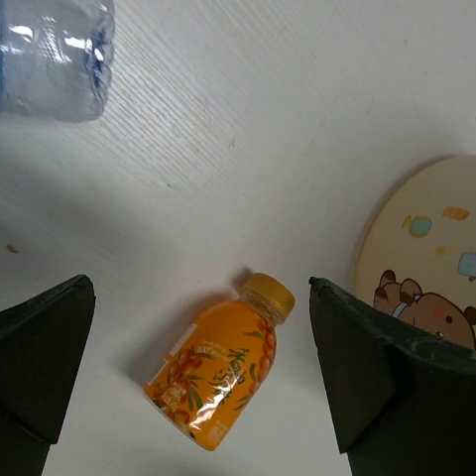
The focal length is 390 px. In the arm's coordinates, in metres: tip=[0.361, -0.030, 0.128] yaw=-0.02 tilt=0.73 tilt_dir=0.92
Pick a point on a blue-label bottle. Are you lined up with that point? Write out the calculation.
Blue-label bottle: at (4, 51)
Going straight down, the gripper lands at: (122, 218)
Error right in the picture ≈ -0.054 m
Error up in the picture ≈ 0.086 m
Picture right, in the arm's axes = (cos(yaw), sin(yaw)) = (cos(-0.02), sin(-0.02)) = (1.000, -0.020)
Picture up, in the arm's axes = (-sin(yaw), cos(yaw)) = (0.020, 1.000)
Move = error right * picture right + error up * picture up = -0.054 * (1.000, -0.020) + 0.086 * (0.020, 1.000) = (-0.052, 0.087) m
New position = tip + move = (0.361, -0.030) + (-0.052, 0.087) = (0.309, 0.057) m
Length of the move = sqrt((-0.052)^2 + 0.087^2) = 0.101 m
Lined up (within 0.02 m)? 0.101 >= 0.02, so no
